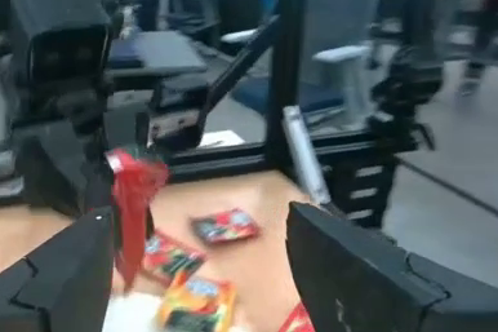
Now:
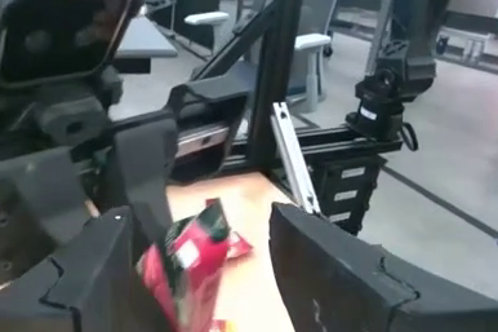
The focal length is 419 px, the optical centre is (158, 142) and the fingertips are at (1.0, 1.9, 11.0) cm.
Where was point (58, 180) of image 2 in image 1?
[64, 139]
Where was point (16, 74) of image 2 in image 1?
[41, 78]
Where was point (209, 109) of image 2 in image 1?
[183, 99]
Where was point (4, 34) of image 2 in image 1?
[32, 54]
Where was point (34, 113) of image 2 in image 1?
[55, 102]
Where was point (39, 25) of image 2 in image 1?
[53, 48]
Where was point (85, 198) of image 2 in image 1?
[82, 153]
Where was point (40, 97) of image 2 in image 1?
[57, 92]
